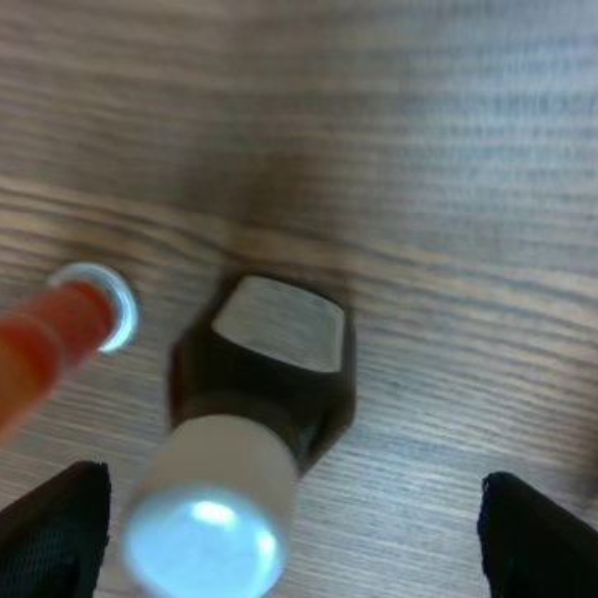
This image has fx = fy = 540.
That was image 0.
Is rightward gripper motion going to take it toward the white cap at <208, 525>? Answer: No
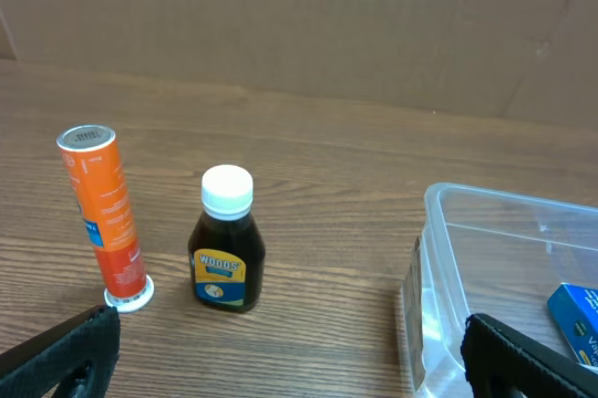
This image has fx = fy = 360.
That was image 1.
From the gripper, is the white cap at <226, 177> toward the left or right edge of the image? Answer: Left
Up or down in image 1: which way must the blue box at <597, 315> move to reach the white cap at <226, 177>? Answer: Up
